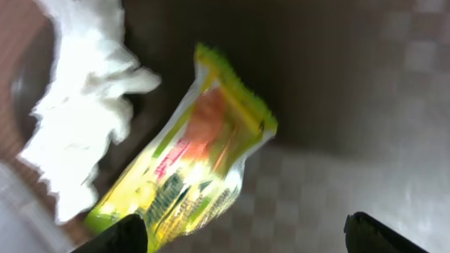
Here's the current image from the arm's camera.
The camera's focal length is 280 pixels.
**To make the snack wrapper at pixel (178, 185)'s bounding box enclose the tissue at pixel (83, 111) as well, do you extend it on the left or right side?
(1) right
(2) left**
2

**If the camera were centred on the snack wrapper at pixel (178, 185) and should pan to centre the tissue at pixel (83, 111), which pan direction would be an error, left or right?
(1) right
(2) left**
1

